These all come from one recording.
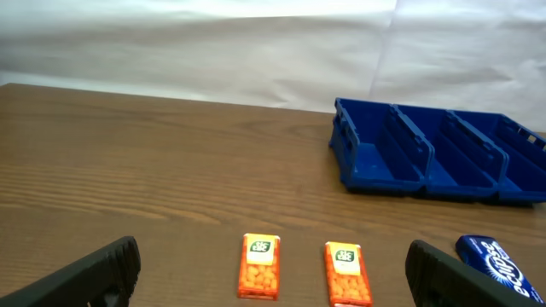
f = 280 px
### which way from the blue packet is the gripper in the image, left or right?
Left.

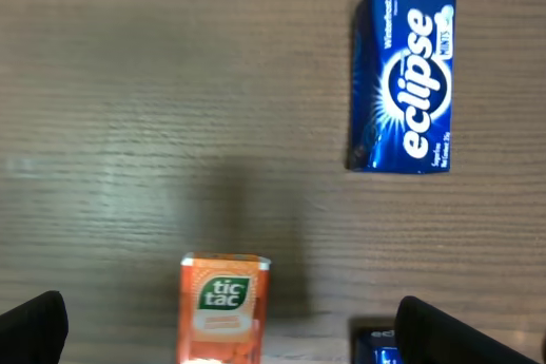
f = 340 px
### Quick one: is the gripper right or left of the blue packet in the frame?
Left.

